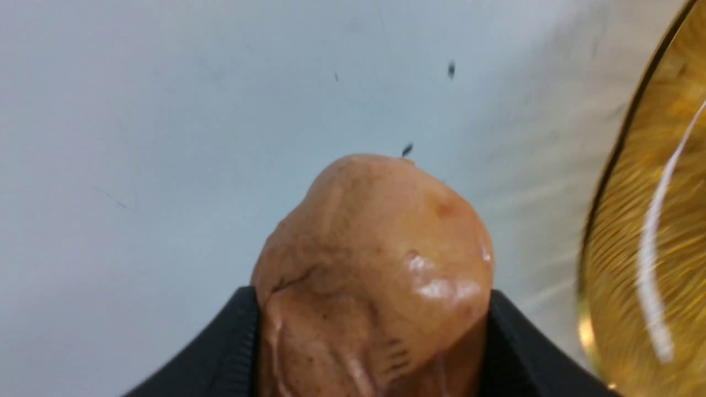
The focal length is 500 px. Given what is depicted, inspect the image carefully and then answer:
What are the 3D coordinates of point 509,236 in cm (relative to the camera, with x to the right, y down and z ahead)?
(6.7, 1.4, 21.6)

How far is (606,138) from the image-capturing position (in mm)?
200

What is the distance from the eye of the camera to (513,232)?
215 millimetres

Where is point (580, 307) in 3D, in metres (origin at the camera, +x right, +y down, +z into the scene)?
(0.099, 0.045, 0.220)

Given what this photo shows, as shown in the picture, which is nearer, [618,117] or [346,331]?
[346,331]

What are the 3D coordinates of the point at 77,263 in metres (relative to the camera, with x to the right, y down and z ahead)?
(-0.134, 0.028, 0.241)

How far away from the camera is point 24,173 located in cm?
22.9

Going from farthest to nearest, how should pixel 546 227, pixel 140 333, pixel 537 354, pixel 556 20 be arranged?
1. pixel 140 333
2. pixel 546 227
3. pixel 556 20
4. pixel 537 354

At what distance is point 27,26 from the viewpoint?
0.674ft

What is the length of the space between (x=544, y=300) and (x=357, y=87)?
0.12m

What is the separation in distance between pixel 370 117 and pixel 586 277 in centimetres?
11.4

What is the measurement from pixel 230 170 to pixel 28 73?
0.308ft

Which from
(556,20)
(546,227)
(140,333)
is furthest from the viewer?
(140,333)

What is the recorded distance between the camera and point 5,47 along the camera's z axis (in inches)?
8.26

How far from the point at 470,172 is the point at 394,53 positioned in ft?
0.19

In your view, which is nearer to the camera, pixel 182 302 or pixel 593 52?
pixel 593 52

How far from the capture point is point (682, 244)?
0.19m

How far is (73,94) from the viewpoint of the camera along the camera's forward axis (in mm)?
214

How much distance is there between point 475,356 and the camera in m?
0.10

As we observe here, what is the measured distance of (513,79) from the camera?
0.640 ft

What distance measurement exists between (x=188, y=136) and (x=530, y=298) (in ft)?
0.55

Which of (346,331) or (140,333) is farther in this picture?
(140,333)

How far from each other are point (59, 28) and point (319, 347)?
7.49 inches
